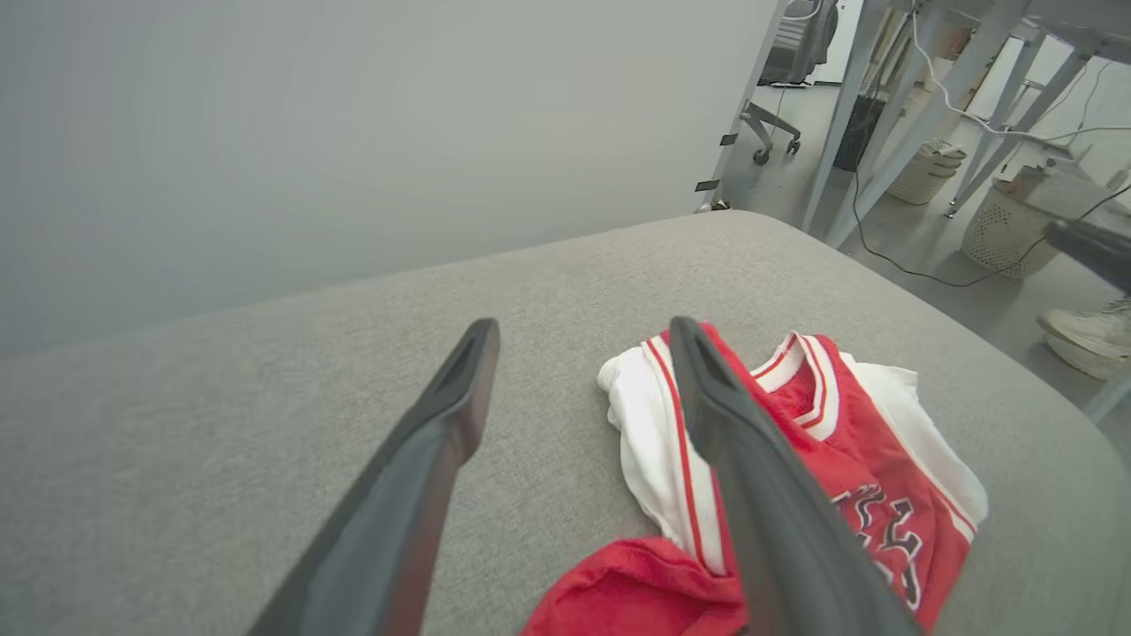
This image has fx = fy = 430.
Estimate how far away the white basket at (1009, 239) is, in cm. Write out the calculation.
Actual size ≈ 26.0 cm
Opposite edges: (990, 269), (1031, 207)
Size in the image = √((1031 - 990)² + (269 - 207)²) = 74 px
Depth = focal length × actual size / size in the image = 430 × 26.0 / 74 = 151.1 cm
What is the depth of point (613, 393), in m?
0.258
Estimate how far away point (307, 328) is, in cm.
30.5
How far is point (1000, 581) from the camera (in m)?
0.238
